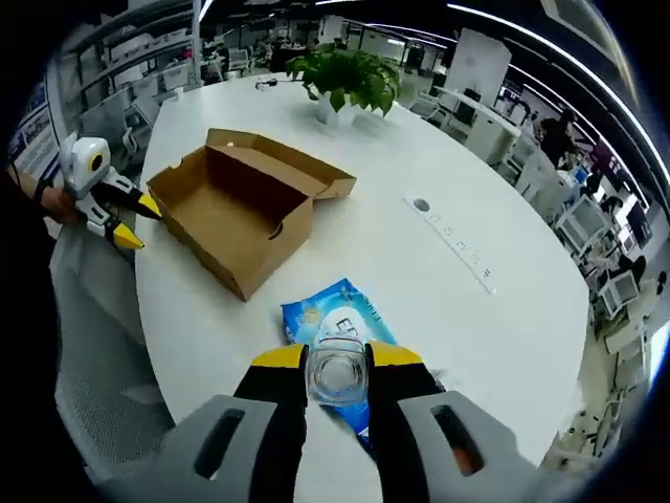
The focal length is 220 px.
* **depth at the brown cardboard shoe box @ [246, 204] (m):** 0.40
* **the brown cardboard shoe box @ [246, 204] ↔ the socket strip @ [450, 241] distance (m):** 0.42
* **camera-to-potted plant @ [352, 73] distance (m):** 0.48
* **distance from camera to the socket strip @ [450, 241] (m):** 0.42
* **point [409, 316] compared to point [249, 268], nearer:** point [249, 268]
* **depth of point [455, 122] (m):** 3.28
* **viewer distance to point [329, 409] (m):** 0.22
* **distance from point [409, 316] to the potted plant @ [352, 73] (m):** 0.63
